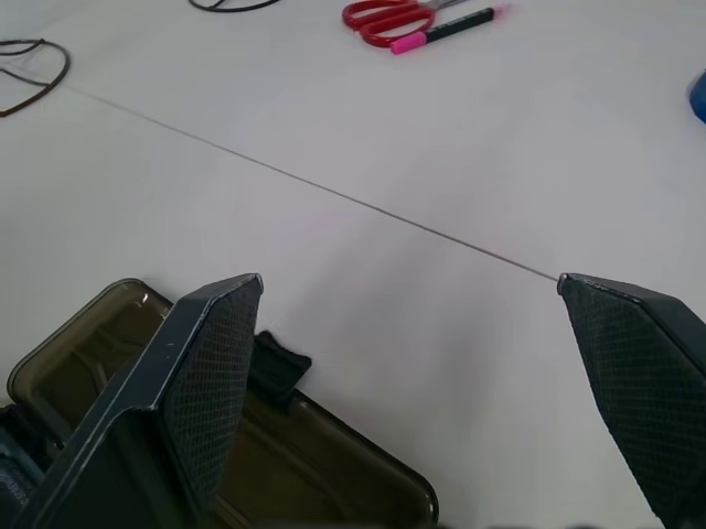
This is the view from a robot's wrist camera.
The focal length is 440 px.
In camera coordinates, point (177, 280) has a depth of 259mm.
Point (300, 381) is at a depth of 214mm.
The direct distance between the lid at (321, 468) and point (477, 441) works out to 68mm.
The image puts the lid at (321, 468) at a depth of 185mm.
The distance from the camera to point (139, 419) is 57mm.
